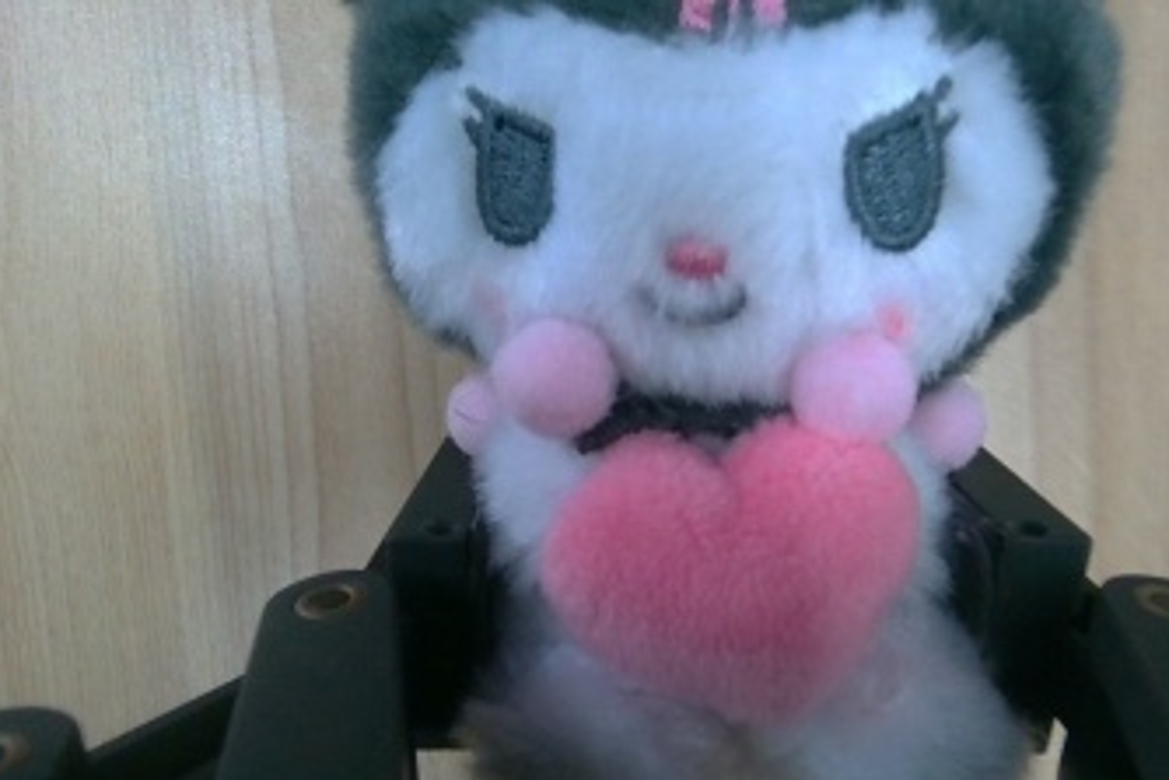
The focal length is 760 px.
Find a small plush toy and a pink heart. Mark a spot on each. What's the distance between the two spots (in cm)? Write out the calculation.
Small plush toy: pixel (729, 201), depth ~ 6.4 cm
Pink heart: pixel (729, 564), depth ~ 6.5 cm
Offset across the image ~ 3.1 cm
Depth offset = 6.5 - 6.4 = 0.1 cm
Distance = sqrt(offset across the image**2 + depth offset**2) = sqrt(3.1**2 + 0.1**2) = 3.1 cm
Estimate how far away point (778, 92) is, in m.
0.062
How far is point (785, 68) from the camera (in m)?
0.062
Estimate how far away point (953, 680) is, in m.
0.073
